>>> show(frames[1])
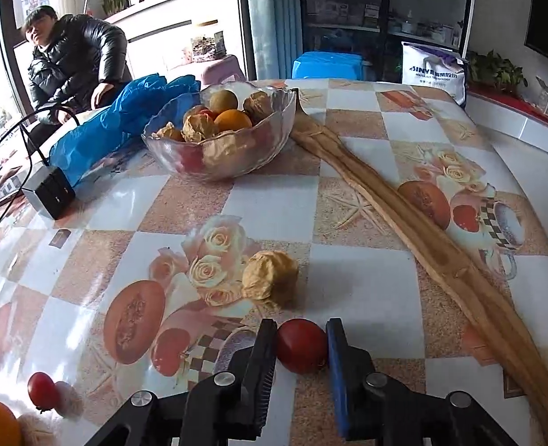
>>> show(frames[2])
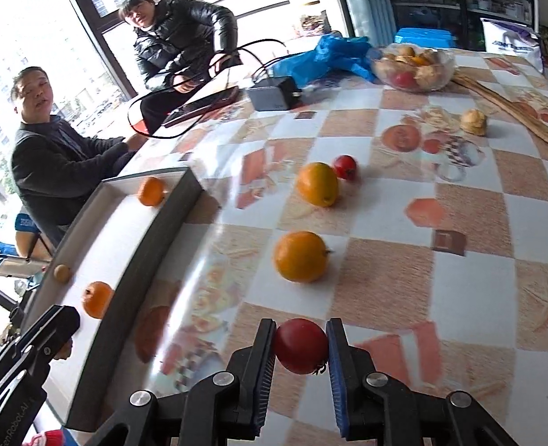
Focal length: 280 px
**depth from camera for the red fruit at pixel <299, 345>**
about 9.7 centimeters

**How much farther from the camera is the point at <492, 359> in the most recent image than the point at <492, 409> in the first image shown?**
2.9 centimeters

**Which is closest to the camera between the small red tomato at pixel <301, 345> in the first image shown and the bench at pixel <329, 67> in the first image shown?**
the small red tomato

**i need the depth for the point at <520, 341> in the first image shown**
about 8.8 centimeters

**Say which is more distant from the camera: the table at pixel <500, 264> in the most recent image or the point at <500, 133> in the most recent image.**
the point at <500, 133> in the most recent image

